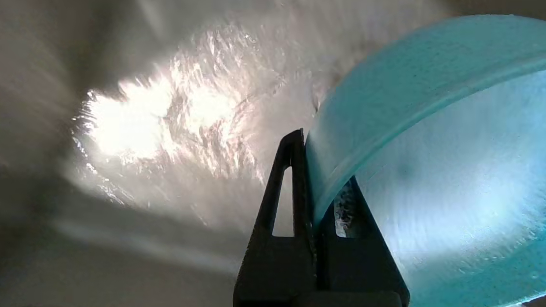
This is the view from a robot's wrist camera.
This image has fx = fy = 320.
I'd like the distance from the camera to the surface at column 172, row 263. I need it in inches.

about 13.3 inches

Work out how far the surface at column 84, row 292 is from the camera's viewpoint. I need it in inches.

about 10.6 inches

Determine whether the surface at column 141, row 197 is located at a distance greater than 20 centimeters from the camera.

yes

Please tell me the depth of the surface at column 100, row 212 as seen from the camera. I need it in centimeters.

about 31.1 centimeters

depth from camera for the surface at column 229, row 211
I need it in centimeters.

about 34.2 centimeters

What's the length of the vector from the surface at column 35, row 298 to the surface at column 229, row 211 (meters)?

about 0.178 meters

